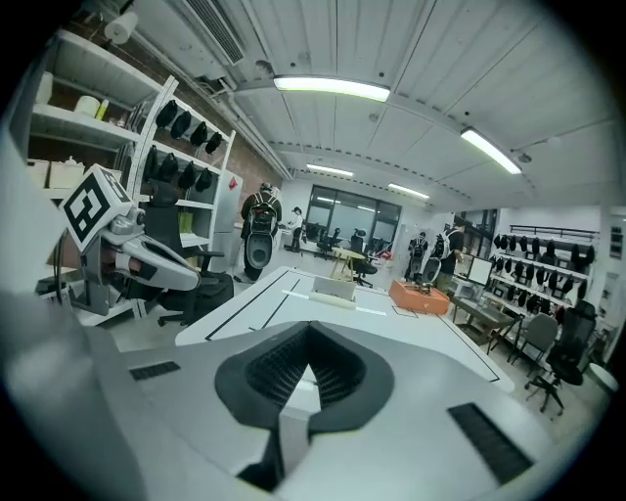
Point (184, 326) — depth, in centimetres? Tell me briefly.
Estimated at 61.1 cm.

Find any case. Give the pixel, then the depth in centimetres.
(333, 289), 55.1 cm

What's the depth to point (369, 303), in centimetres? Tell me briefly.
The depth is 53.1 cm.

